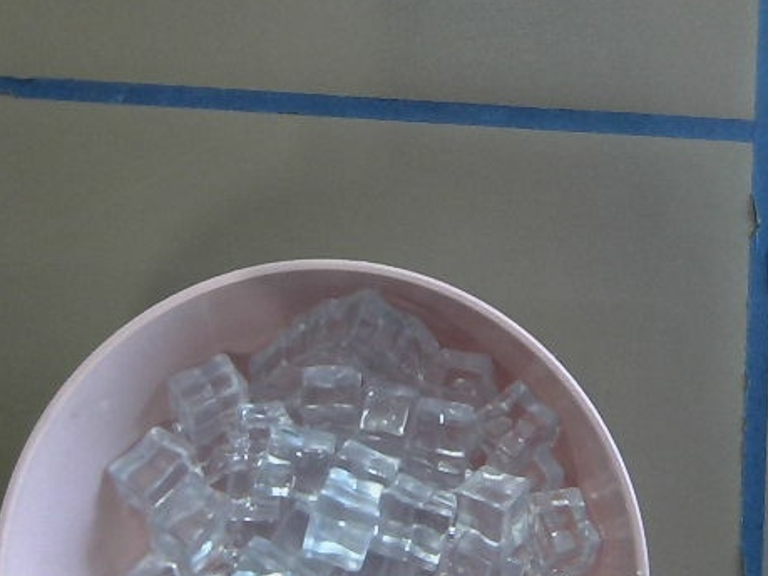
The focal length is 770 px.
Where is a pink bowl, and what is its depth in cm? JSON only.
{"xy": [69, 538], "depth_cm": 26.9}
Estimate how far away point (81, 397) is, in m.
0.250
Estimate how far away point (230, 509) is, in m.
0.283
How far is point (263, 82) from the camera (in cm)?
35.2
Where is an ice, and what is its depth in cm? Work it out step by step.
Pixel: (158, 462)
Endpoints: (138, 444), (169, 491)
Apparent size = √((169 − 138)² + (491 − 444)²) = 56 px
Real size ≈ 2.1 cm
Depth = focal length × real size ÷ apparent size = 770 × 2.1 ÷ 56 = 28.9 cm
